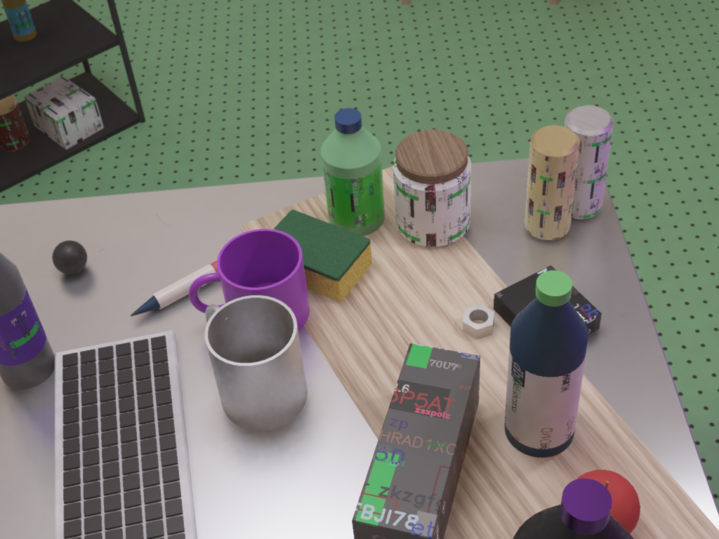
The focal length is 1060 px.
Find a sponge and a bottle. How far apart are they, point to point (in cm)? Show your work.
Sponge: pixel (328, 254), depth ≈ 118.2 cm
Bottle: pixel (353, 175), depth ≈ 118.7 cm
Gap across the image ≈ 9.3 cm
Depth gap = 118.7 − 118.2 = 0.5 cm
Total distance = √(gap across the image² + depth gap²) = √(9.3² + 0.5²) = 9.3 cm
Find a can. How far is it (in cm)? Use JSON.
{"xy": [590, 158], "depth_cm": 118.1}
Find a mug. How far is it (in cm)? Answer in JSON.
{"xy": [260, 269], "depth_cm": 119.0}
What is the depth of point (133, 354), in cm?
113.3
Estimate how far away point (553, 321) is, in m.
0.908
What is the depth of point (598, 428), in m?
1.046
